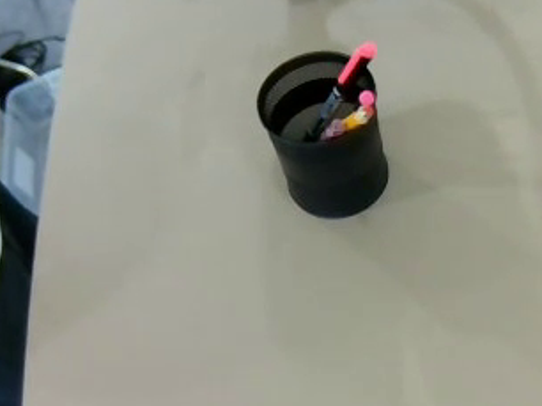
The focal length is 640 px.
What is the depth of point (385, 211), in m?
0.491
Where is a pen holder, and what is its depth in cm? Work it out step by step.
Position in the image: (337, 176)
Edge pixels: (295, 59), (355, 211)
Span in the image = sqrt((355 - 295)^2 + (211 - 59)^2) = 163 px
Physical span: about 12.2 cm
Distance from the camera = focal length * physical span / span in the image = 640 * 12.2 / 163 = 47.9 cm
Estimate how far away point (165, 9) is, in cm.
64.7
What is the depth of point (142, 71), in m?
0.613
